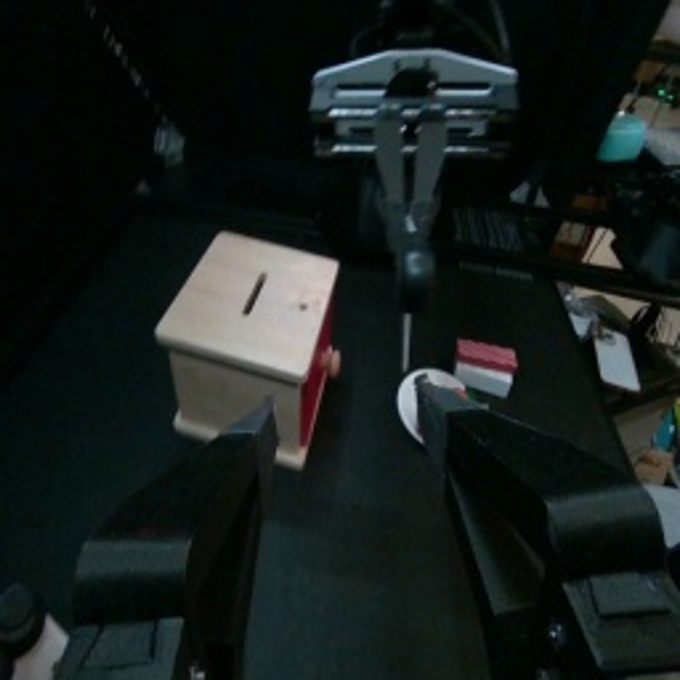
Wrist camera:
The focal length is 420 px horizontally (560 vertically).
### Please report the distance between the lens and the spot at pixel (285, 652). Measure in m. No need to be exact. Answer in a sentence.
In camera coordinates, the spot at pixel (285, 652) has a depth of 0.34 m.

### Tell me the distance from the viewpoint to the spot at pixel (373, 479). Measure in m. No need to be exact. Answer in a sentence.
The z-distance from the camera to the spot at pixel (373, 479) is 0.45 m.

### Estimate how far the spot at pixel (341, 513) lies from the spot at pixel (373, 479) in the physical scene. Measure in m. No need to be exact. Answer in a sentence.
The Euclidean distance from the spot at pixel (373, 479) to the spot at pixel (341, 513) measures 0.05 m.

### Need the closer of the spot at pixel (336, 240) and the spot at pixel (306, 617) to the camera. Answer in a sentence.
Comparing the spot at pixel (336, 240) and the spot at pixel (306, 617), the smaller distance from the camera belongs to the spot at pixel (306, 617).

